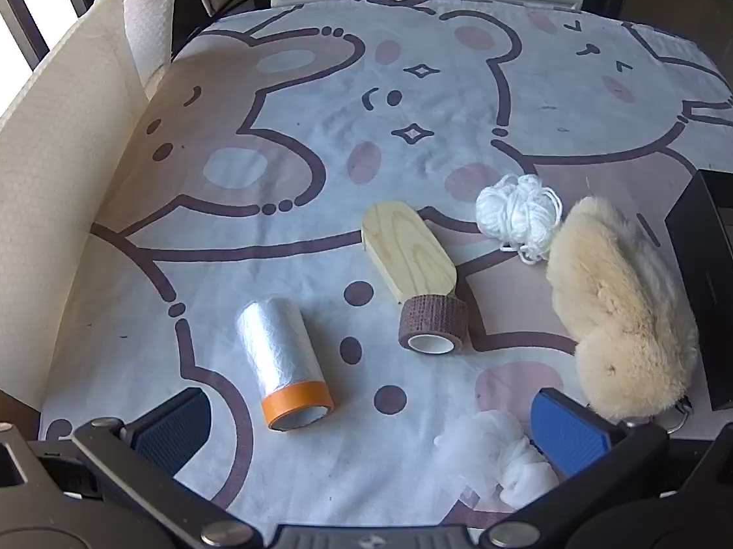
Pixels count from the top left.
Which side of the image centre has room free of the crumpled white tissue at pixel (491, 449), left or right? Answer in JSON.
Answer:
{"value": "left"}
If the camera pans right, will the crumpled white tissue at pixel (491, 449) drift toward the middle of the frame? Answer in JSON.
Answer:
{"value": "yes"}
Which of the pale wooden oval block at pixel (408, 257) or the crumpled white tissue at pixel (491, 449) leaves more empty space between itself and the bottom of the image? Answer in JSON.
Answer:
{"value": "the pale wooden oval block"}
